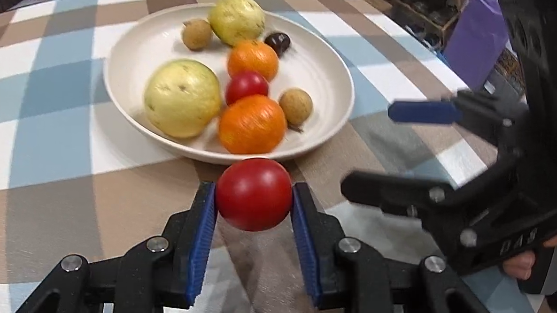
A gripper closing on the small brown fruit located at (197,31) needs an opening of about 0.029 m.
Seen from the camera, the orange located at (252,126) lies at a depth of 0.170 m.
